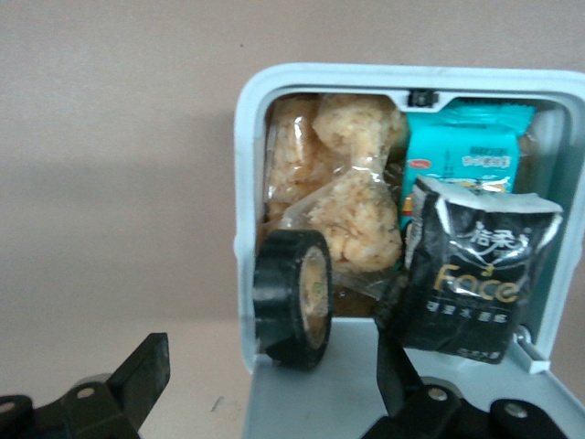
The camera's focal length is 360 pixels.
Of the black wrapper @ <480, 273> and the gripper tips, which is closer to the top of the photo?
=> The black wrapper @ <480, 273> is closer to the top edge than the gripper tips.
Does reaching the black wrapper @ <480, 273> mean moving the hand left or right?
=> I'd say right.
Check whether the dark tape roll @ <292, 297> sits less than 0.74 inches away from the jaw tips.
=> No
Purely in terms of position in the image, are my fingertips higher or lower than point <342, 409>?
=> In the image, the fingertips appear higher than point <342, 409>.
